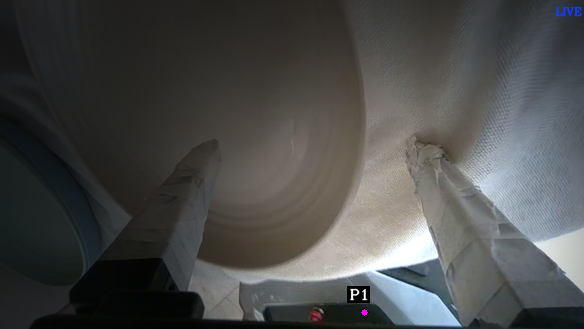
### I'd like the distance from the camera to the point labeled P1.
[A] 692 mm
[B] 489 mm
B

